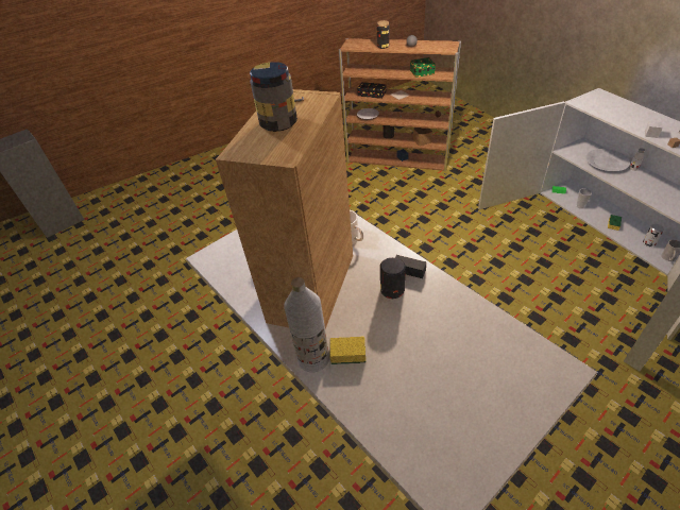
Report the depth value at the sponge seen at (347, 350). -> About 1.24 m.
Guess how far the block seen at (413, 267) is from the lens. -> About 1.43 m.
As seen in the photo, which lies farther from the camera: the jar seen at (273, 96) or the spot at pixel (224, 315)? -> The spot at pixel (224, 315).
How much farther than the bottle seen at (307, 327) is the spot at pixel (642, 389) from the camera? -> About 0.94 m.
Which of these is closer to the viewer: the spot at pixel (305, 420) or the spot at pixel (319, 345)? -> The spot at pixel (319, 345).
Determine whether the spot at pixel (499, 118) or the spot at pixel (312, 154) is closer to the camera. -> The spot at pixel (312, 154).
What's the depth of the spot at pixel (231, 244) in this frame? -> About 1.62 m.
